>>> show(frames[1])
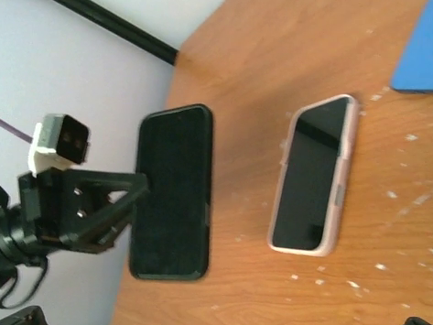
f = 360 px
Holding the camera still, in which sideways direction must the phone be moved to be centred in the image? left
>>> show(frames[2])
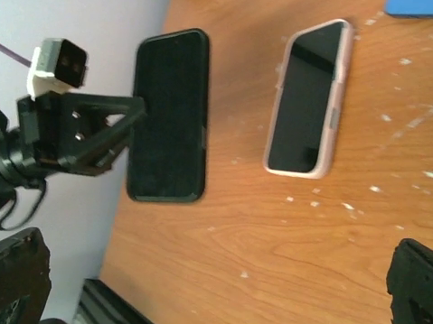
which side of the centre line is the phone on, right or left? right
